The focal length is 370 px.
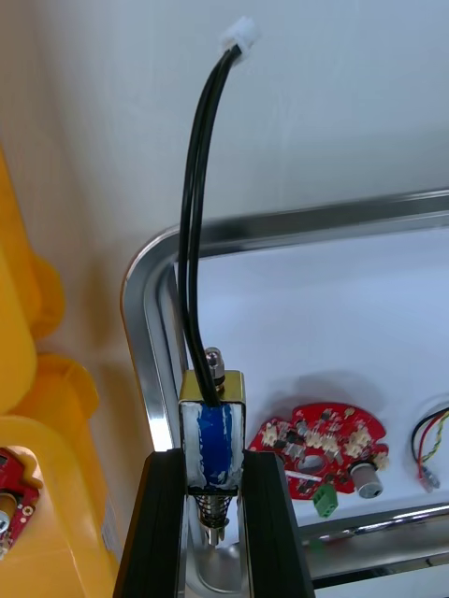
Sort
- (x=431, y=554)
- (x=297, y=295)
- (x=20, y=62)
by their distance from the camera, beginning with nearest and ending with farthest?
(x=20, y=62) < (x=297, y=295) < (x=431, y=554)

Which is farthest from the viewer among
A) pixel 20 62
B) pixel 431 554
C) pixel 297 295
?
pixel 431 554

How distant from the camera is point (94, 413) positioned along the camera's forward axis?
22.2 centimetres

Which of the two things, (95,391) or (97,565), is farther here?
(95,391)

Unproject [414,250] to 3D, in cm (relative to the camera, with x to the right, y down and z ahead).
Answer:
(11.5, -2.3, 21.1)

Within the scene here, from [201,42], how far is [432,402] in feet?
0.840

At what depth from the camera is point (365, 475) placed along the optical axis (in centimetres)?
23.4

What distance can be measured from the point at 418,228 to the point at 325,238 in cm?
5.5

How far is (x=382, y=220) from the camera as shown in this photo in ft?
0.568

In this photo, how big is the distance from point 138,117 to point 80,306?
0.103m

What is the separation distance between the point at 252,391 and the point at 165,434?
2.38 inches

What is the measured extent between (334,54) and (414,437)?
0.798ft

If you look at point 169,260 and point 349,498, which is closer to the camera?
point 169,260

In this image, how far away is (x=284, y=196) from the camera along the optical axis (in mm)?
196

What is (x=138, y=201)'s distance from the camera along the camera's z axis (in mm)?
189

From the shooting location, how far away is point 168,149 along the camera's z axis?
18.2cm

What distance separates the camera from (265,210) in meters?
0.197

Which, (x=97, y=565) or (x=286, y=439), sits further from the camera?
(x=286, y=439)

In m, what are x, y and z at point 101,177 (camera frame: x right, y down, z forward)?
(-0.057, -0.056, 0.183)

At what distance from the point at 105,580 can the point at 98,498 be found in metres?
0.040

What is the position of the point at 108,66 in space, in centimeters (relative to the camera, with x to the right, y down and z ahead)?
(-4.9, -10.4, 16.9)

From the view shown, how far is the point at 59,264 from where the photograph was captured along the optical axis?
0.637ft

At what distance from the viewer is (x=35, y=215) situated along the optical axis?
0.185 meters
